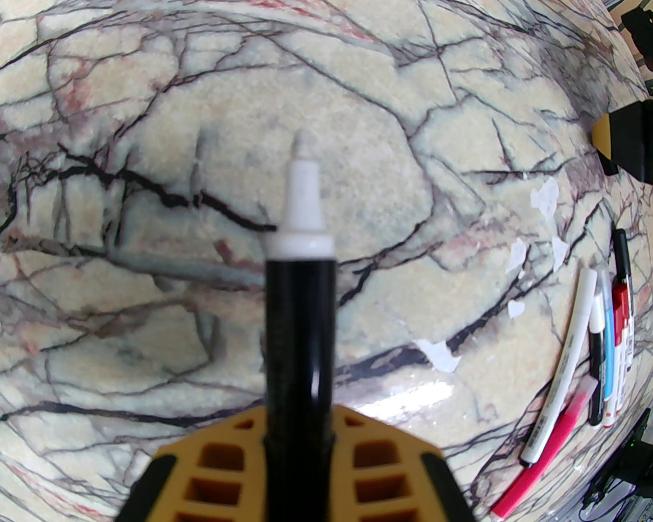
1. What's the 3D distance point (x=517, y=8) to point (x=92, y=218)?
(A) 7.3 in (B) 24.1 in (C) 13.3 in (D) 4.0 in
(C)
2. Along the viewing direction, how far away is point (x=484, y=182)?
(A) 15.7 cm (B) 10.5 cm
(A)
